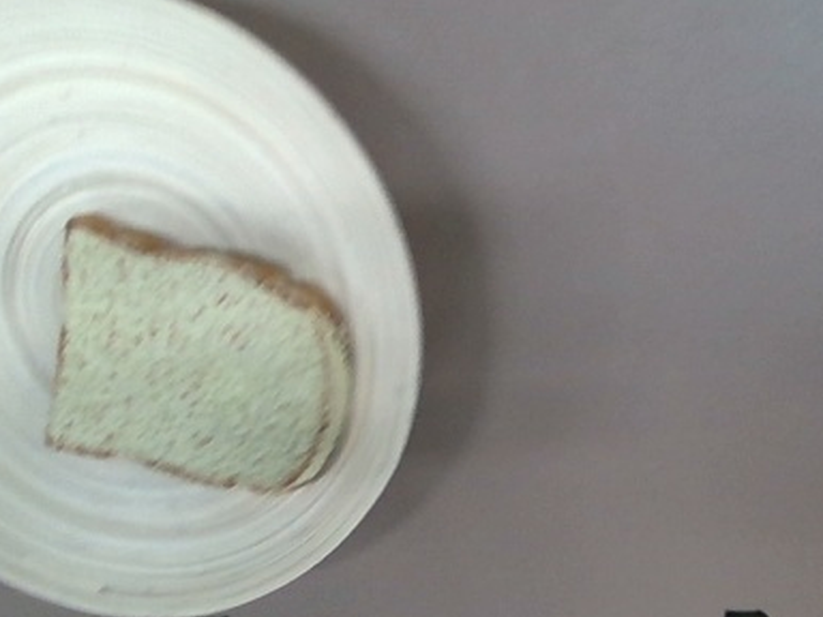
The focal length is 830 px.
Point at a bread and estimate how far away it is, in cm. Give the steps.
Pixel: (202, 360)
Endpoints: (62, 328), (350, 395)
Apparent size = √((350 - 62)² + (395 - 328)²) = 296 px
Actual size ≈ 14.1 cm
Distance = focal length × actual size / apparent size = 830 × 14.1 / 296 = 39.5 cm
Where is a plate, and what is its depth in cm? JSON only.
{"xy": [37, 99], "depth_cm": 36.7}
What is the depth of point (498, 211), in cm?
38.8
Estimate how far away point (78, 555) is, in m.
0.411
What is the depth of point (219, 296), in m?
0.376
